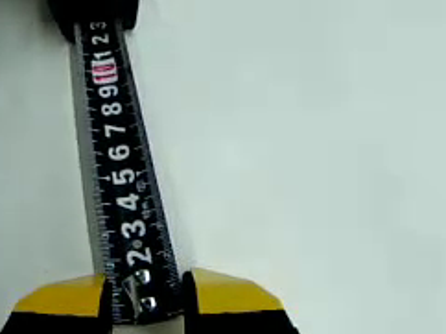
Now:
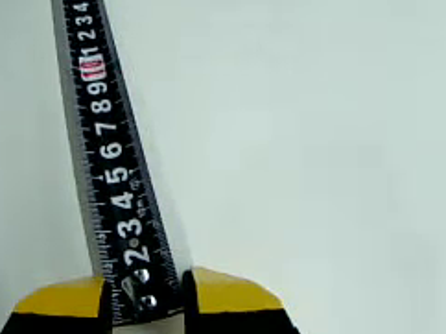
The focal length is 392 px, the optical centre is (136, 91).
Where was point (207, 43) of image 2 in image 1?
[264, 173]
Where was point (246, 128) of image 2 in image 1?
[303, 288]
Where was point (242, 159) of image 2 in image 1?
hidden
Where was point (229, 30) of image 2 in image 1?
[290, 155]
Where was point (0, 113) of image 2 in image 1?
[12, 249]
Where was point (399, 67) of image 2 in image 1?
out of view
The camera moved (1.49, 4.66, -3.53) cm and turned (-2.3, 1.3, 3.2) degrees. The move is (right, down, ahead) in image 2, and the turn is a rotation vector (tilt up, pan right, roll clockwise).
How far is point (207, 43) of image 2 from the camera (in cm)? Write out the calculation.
Match in image 1: (264, 173)
Lens distortion: too large to triangulate
Depth by eye ≈ 18.4 cm
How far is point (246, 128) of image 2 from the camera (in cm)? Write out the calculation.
Match in image 1: (303, 288)
Lens distortion: too large to triangulate
Depth by eye ≈ 15.7 cm
